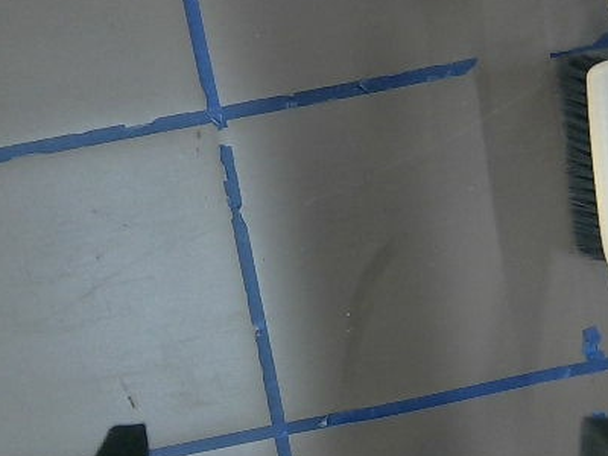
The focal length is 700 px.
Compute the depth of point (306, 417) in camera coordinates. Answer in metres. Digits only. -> 0.534
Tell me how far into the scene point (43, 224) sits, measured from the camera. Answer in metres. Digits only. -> 0.492
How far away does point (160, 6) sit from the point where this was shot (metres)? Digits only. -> 0.466
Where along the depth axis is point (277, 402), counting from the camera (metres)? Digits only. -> 0.531
